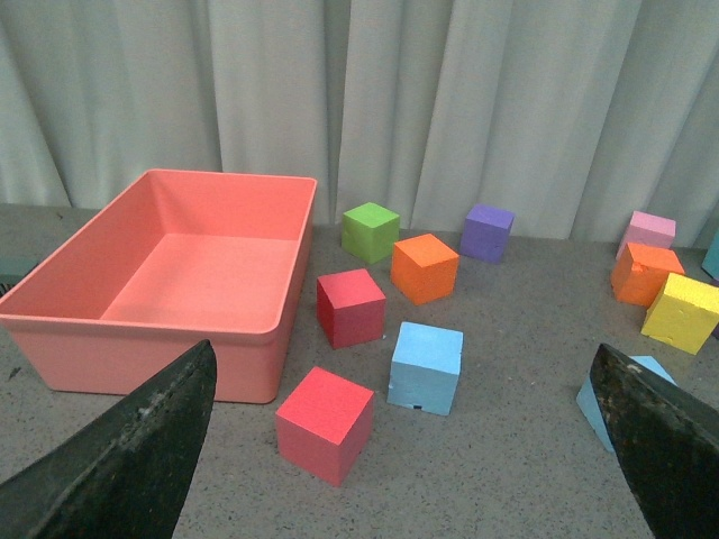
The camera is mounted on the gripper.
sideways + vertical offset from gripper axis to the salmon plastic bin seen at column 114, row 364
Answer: Left 0.230 m, then down 0.202 m.
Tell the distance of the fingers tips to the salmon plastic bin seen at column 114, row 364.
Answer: 0.381 m.
